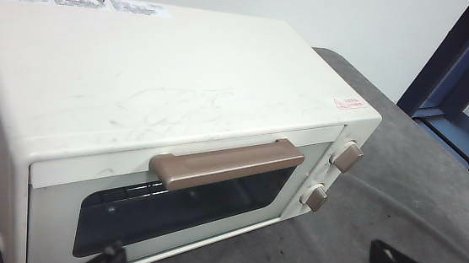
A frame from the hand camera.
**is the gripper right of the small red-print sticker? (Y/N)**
N

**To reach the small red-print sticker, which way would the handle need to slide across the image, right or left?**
Right

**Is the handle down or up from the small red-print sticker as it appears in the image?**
Down

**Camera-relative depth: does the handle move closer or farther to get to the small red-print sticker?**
Farther

